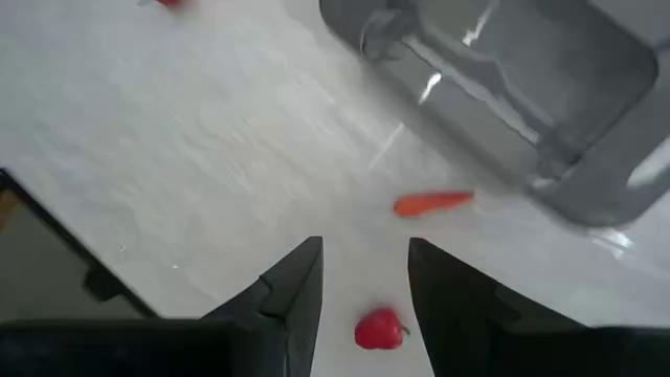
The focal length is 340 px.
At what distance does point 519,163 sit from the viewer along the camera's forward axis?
9.44 inches

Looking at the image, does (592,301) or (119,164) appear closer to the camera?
(592,301)

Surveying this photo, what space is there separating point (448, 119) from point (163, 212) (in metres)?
0.252

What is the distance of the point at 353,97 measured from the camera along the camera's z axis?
261 millimetres

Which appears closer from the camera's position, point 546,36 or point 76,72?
point 546,36

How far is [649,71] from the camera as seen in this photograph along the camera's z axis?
0.217 m

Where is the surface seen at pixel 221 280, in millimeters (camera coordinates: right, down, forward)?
(-101, 78, 297)

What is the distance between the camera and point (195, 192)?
29.5 centimetres

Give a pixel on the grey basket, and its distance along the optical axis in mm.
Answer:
[523,85], 235 mm

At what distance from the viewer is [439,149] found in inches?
9.89

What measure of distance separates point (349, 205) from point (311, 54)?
12.1 cm

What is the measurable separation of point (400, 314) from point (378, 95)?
17.1 centimetres

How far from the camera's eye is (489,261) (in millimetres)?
251

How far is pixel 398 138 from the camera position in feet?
0.842

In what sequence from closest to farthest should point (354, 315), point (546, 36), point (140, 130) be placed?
1. point (546, 36)
2. point (354, 315)
3. point (140, 130)

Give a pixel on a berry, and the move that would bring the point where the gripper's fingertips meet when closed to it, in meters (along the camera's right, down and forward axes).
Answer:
[379,329], offset (0.021, 0.083, 0.141)

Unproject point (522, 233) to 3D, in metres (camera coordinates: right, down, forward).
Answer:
(0.135, 0.030, 0.245)

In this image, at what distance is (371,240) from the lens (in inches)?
10.53

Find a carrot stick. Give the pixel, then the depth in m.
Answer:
(433, 202), 0.248 m

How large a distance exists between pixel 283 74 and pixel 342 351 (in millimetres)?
230
